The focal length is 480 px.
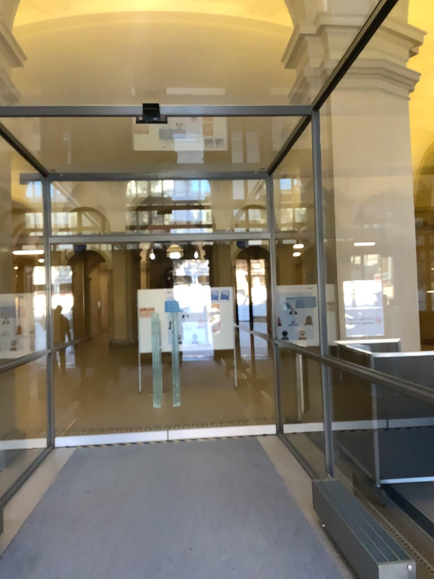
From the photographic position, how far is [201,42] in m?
3.05

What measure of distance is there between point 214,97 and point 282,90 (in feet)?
1.78

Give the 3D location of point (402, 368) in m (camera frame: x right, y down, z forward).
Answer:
(1.58, 0.72, 4.11)

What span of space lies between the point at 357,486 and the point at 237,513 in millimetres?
1155

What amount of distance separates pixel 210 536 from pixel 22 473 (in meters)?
2.18

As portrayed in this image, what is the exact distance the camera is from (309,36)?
306cm

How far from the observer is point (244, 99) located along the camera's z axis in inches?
157

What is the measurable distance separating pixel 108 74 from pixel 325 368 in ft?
9.15

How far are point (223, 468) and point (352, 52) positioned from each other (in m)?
3.63

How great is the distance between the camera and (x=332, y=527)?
3.00 metres

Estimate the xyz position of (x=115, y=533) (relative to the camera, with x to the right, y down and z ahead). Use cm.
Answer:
(-70, 175, 338)

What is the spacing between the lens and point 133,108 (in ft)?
13.1

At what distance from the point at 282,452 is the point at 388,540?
2355mm

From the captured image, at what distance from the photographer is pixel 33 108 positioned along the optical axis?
391 centimetres

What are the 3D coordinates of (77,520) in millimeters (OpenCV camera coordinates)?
(-1034, 1759, 3596)

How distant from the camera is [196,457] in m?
4.88

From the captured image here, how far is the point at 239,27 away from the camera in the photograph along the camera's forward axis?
9.47 feet

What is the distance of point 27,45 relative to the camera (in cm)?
302
